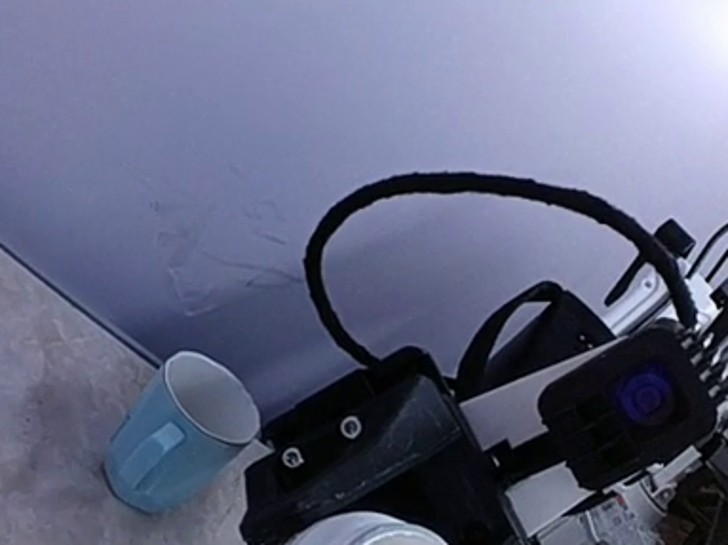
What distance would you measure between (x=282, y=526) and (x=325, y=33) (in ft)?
1.72

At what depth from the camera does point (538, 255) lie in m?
0.69

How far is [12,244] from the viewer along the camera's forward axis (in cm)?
66.2

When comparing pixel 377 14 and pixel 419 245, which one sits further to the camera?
pixel 419 245

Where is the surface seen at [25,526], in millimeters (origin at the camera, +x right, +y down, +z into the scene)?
(-221, 167, 380)

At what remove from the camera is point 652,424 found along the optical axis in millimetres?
170

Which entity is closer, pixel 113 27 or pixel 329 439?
pixel 329 439

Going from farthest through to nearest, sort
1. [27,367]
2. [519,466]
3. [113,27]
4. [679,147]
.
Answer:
[679,147] > [113,27] > [27,367] > [519,466]

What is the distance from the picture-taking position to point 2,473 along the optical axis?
15.64 inches

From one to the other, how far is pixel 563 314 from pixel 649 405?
0.11m

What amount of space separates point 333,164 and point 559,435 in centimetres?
49.6

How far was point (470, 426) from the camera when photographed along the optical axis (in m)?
0.22

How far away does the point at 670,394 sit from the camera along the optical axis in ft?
0.55

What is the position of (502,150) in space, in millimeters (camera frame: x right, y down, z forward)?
(137, -120, 646)

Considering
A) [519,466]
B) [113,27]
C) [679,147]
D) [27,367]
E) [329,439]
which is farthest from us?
[679,147]

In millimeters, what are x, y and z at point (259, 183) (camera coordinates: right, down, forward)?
(-102, -88, 652)

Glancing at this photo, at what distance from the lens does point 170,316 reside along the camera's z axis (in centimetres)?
69.8

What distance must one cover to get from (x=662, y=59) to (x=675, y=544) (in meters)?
3.21

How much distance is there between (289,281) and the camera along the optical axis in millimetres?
691

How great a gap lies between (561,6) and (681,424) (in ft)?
1.74

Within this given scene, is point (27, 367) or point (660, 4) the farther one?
point (660, 4)

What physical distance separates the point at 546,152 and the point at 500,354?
41.1 cm

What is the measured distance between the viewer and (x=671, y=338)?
0.552ft
